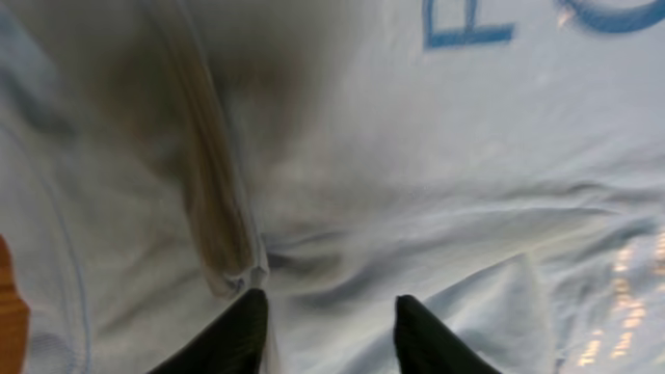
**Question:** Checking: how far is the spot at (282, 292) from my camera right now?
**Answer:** 15.4 cm from the camera.

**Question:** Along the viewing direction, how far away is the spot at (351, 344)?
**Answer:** It's about 17.5 cm away.

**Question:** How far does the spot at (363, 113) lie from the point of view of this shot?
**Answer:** Approximately 12.5 cm.

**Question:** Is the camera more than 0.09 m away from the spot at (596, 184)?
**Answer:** Yes

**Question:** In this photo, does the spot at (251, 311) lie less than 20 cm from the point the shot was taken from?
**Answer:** Yes

